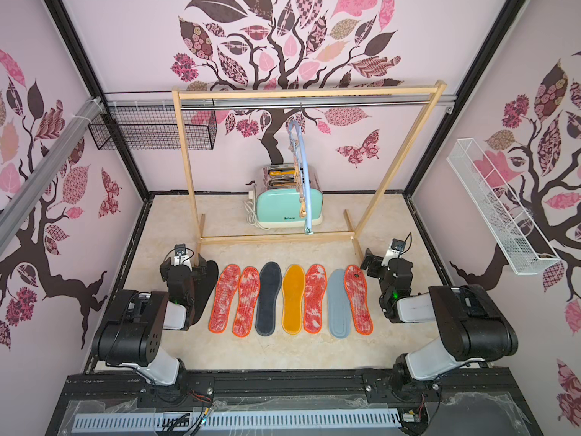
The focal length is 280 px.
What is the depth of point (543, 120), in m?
0.68
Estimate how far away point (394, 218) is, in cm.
113.8
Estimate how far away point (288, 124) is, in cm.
104.2
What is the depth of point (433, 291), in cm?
52.5
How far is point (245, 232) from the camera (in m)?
1.11
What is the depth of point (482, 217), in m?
0.80
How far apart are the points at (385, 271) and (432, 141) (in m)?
0.61
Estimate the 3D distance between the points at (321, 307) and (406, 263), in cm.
30.2
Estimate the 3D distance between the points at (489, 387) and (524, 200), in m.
0.52
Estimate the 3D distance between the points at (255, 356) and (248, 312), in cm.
13.1
